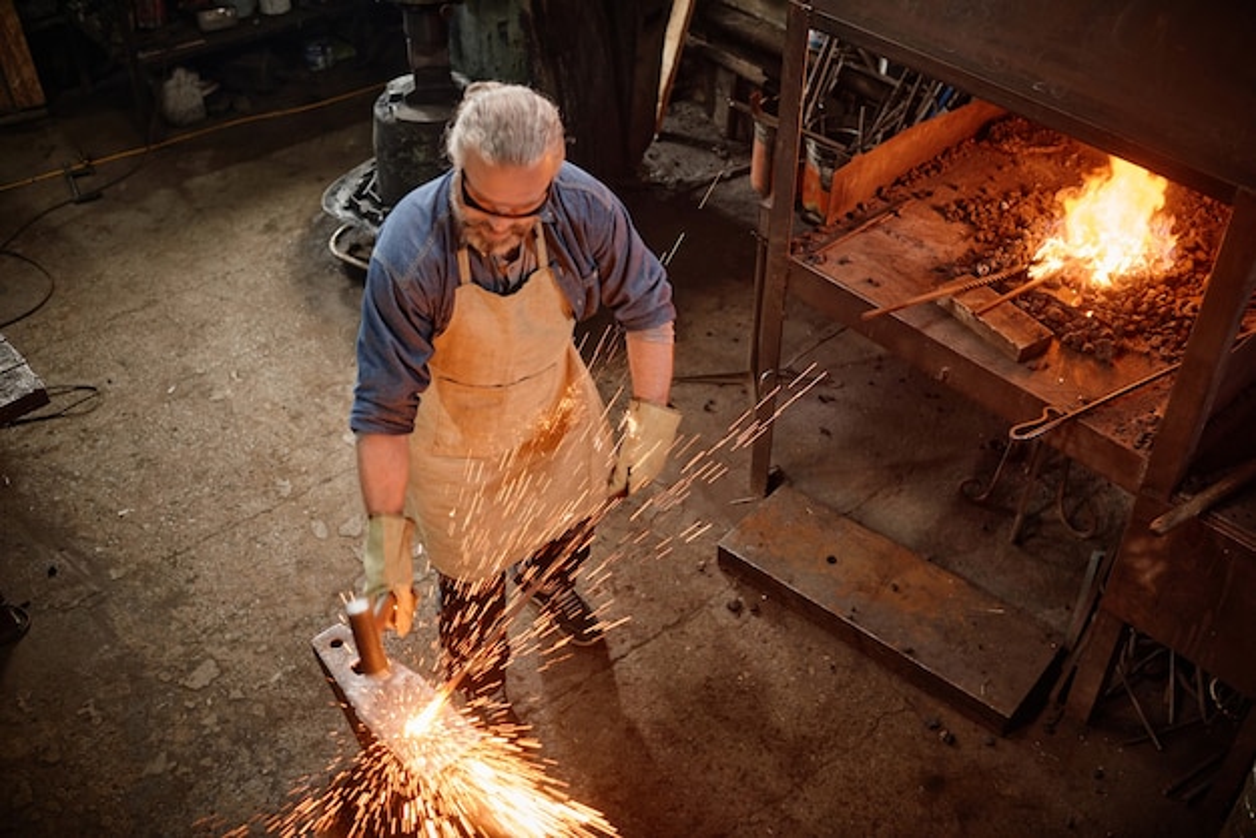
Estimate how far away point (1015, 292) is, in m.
3.637
